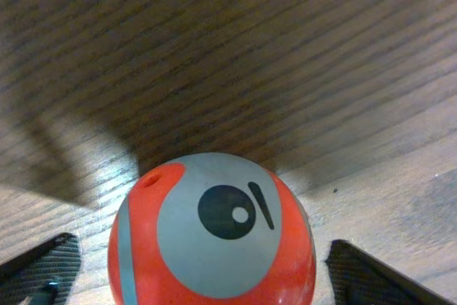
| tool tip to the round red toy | 3.5 cm |
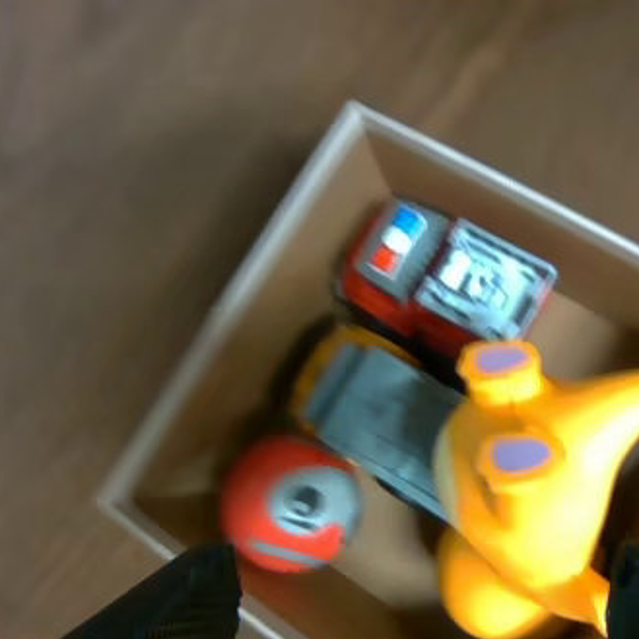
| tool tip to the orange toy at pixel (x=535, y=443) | 10.3 cm |
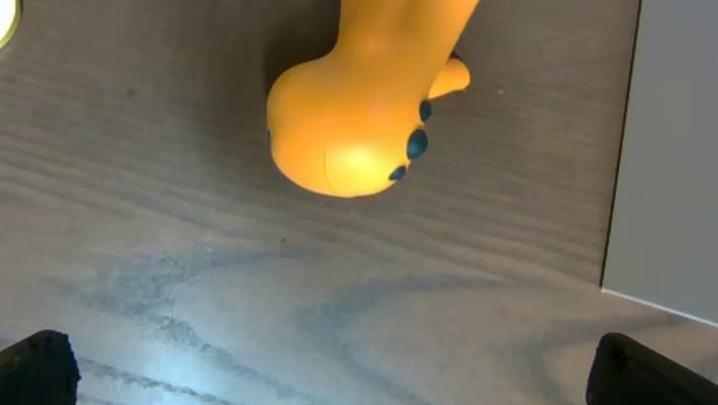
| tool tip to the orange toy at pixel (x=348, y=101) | 13.5 cm |
